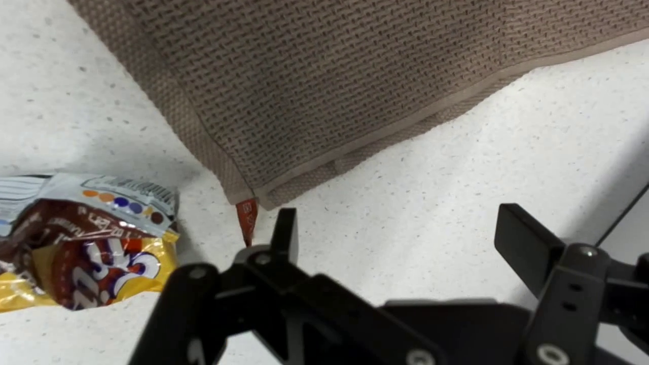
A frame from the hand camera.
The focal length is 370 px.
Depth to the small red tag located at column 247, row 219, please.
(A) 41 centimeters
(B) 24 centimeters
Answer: B
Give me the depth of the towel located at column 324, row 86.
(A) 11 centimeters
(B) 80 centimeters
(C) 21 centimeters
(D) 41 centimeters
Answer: C
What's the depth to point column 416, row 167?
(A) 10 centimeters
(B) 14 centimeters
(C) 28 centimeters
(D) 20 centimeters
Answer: C
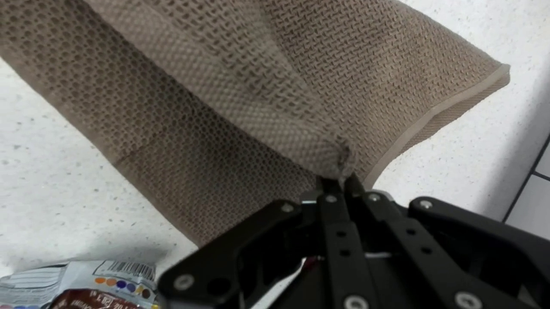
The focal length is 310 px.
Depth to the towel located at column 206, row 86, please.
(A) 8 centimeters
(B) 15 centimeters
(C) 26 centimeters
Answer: B
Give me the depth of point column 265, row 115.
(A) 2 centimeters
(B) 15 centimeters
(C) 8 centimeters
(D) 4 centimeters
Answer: B
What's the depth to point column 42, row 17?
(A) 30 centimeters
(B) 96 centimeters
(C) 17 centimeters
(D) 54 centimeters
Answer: C
